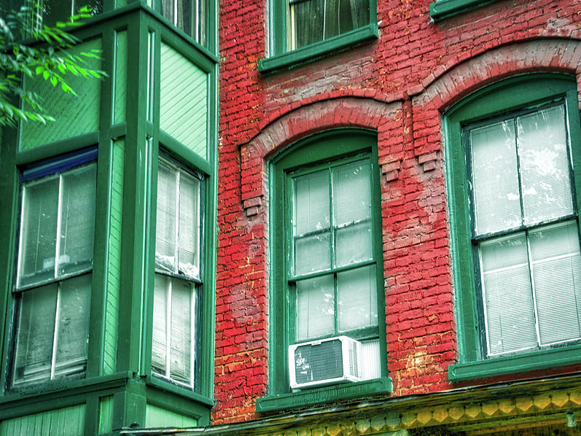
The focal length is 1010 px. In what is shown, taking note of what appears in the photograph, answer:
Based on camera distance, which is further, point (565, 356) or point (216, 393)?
point (216, 393)

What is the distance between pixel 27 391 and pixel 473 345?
4040 millimetres

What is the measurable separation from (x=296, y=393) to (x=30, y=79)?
4284 millimetres

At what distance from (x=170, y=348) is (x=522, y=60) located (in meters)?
4.18

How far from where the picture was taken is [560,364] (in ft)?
25.9

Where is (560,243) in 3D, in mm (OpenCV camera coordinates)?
(2290, 214, 8535)

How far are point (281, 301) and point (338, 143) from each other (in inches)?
66.5

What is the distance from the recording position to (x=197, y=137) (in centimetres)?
1045

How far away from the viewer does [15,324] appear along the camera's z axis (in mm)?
9692

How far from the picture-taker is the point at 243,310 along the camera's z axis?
9813 mm

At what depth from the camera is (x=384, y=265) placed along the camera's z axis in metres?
9.19

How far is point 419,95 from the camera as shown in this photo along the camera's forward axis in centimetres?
960

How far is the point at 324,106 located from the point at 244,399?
9.84 feet

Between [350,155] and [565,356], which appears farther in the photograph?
[350,155]

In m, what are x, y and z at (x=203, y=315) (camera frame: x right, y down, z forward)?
(-0.85, 0.96, 9.90)

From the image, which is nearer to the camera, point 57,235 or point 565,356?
point 565,356

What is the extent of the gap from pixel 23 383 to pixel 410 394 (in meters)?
3.73

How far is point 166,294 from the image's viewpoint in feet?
31.5

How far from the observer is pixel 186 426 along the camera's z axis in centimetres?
934

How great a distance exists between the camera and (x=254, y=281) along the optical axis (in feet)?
32.3

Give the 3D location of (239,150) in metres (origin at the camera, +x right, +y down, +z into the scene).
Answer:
(-0.53, -0.71, 10.53)
